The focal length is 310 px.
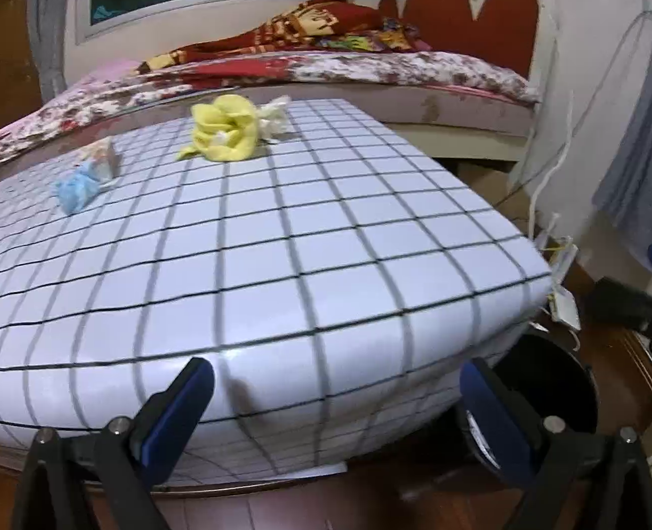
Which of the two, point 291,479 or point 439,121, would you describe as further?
point 439,121

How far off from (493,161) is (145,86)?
3.392 ft

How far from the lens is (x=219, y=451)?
16.7cm

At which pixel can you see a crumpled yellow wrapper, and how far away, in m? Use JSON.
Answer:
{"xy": [226, 128], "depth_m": 0.300}

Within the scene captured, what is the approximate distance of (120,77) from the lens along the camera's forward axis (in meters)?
0.954

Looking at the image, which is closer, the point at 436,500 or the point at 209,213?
the point at 209,213

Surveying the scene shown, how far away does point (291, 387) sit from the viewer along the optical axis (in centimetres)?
13.6

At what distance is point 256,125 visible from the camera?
29.9cm

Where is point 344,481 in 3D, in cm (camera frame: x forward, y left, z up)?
(41.8, -2.8, -35.6)

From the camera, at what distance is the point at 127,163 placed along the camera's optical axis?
0.334m

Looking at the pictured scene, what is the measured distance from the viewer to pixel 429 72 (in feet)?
2.056

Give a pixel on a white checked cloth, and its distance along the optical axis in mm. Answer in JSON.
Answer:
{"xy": [292, 249], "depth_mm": 187}

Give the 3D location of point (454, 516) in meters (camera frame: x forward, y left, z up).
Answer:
(0.353, -0.212, -0.421)

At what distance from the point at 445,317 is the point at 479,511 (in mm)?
485

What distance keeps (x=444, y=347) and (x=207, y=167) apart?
0.910 ft

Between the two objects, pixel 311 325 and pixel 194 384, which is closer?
pixel 194 384

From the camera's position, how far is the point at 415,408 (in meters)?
0.237

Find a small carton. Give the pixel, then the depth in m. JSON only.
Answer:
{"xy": [105, 159], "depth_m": 0.281}

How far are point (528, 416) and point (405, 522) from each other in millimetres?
479

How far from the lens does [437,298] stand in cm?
15.5
